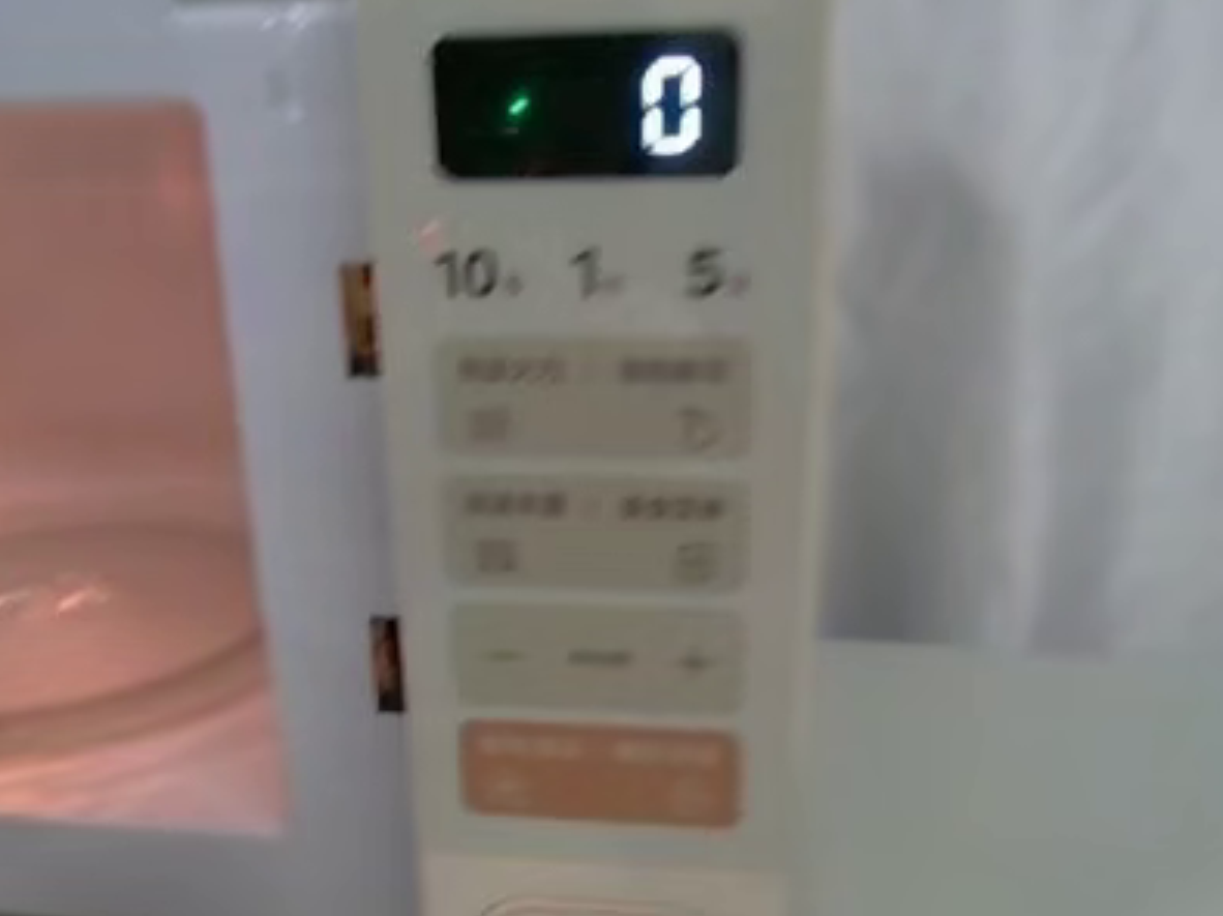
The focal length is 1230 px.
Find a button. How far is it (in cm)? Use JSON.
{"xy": [550, 656], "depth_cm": 24.4}
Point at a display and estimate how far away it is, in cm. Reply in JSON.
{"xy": [529, 104], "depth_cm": 20.5}
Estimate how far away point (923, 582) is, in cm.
56.8
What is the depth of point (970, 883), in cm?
35.3
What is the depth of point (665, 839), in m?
0.26
